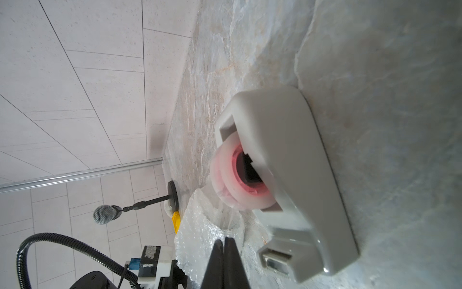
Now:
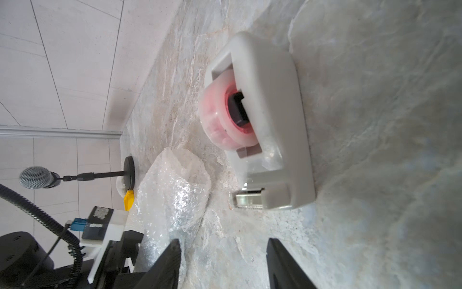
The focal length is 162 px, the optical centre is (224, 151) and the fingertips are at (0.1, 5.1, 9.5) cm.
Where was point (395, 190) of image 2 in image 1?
out of view
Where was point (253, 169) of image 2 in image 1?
[278, 225]
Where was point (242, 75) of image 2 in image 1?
[246, 141]
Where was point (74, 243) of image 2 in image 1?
[134, 280]
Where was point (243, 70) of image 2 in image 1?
[245, 135]
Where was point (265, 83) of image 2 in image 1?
[272, 143]
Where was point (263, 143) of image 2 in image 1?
[281, 203]
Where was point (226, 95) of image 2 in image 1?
[234, 157]
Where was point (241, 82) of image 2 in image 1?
[246, 147]
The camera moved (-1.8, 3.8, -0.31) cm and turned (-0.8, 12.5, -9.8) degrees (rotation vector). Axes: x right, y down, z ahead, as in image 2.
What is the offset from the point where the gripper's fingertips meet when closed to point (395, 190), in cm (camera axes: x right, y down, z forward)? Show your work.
Match in image 1: out of view, so can't triangulate
Estimated depth ≈ 8.7 cm
Right of the camera ≈ 9.3 cm
Down from the camera ≈ 1.9 cm
From the fingertips = (right, down, depth) − fingertips = (9.3, 1.9, 8.7) − (0.1, 5.1, 9.5) = (9.2, -3.2, -0.8) cm
Between the fingers? no
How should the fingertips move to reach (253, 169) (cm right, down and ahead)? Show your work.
Match in image 1: (278, 225)
Lens distortion: small
With the camera's turn undone = (278, 225) rotated by (0.8, -12.5, 9.8) degrees = (228, 224)
Shift in y = 224 − 169 = 55 px
Pixels from centre = 224 − 151 = 73 px
Depth = (focal length × move down − pixels from centre × move ahead) ÷ shift = (162 × 3.8 − 73 × (-0.31)) ÷ 55 = (615.6 − (-22.63)) ÷ 55 = 638.23 ÷ 55 = 11.6 cm
Right of the camera = (x − centre x) × depth ÷ focal length = (253 − 224) × 11.6 ÷ 162 = 2.1 cm
Down from the camera = (y − centre y) × depth ÷ focal length = (169 − 151) × 11.6 ÷ 162 = 1.3 cm
From the fingertips = (right, down, depth) − fingertips = (2.1, 1.3, 11.6) − (0.1, 5.1, 9.5) = (2.0, -3.8, 2.1) cm
Between the fingers? no
